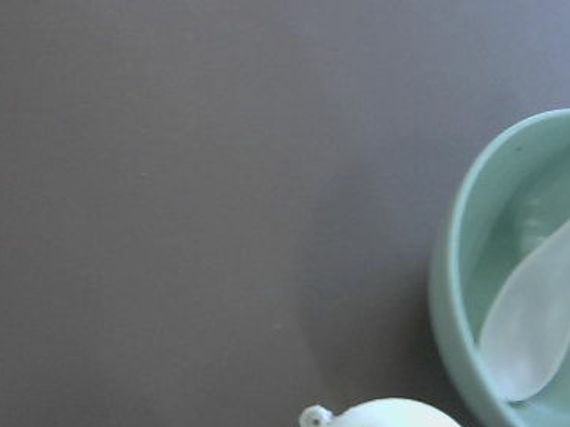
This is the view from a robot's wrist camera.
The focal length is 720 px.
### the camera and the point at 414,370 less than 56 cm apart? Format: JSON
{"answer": true}

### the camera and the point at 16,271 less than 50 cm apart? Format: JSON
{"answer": true}

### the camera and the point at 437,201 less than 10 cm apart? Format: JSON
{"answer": false}

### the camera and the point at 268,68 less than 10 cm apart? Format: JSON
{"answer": false}

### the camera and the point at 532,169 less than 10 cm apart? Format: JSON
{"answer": false}

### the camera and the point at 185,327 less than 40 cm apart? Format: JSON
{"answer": true}

